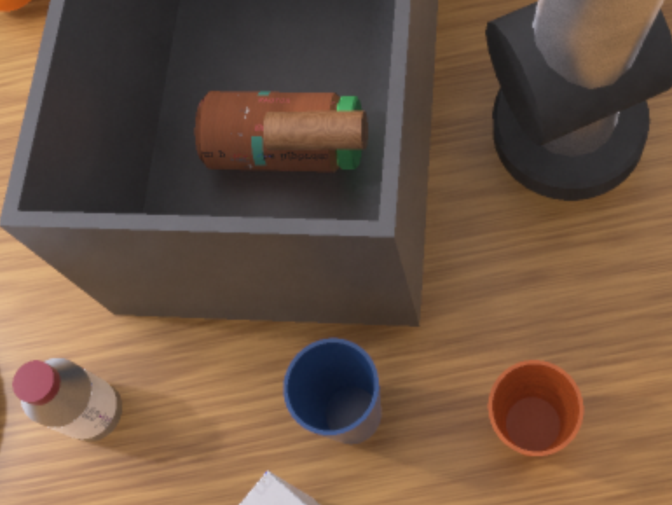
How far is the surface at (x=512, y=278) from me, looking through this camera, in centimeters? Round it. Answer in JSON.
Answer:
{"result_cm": 85}
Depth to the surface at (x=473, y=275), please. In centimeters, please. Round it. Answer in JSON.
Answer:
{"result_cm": 86}
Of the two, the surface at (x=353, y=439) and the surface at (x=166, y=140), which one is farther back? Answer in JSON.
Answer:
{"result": "surface at (x=166, y=140)"}
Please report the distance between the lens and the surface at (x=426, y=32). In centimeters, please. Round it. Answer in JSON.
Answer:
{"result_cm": 83}
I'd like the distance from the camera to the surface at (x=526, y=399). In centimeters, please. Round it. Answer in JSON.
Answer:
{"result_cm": 81}
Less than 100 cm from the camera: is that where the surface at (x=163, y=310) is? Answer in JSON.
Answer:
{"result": true}
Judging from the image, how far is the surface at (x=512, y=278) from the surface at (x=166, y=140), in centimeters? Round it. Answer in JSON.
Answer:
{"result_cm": 34}
